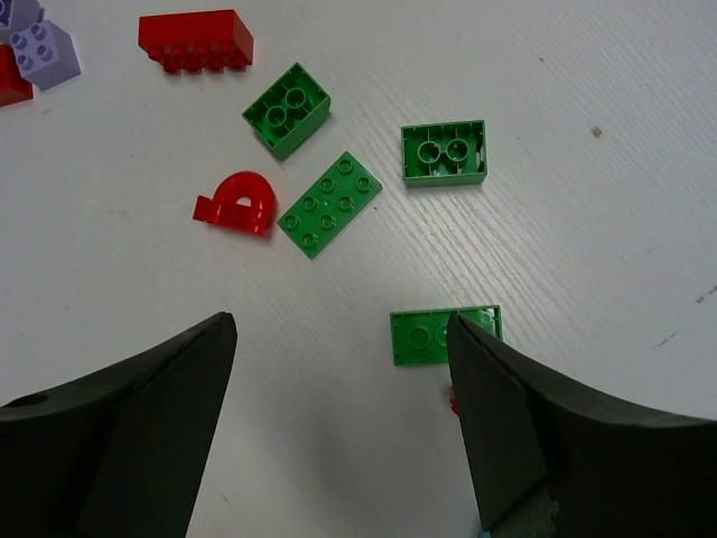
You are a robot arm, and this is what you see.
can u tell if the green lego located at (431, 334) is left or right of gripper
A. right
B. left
A.
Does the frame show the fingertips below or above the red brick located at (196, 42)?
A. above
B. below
B.
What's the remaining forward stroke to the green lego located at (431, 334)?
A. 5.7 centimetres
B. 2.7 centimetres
A.
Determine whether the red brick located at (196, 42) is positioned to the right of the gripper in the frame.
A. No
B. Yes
A.
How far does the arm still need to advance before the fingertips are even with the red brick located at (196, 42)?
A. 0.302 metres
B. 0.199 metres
B.
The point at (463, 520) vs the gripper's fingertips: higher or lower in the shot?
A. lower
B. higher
A.
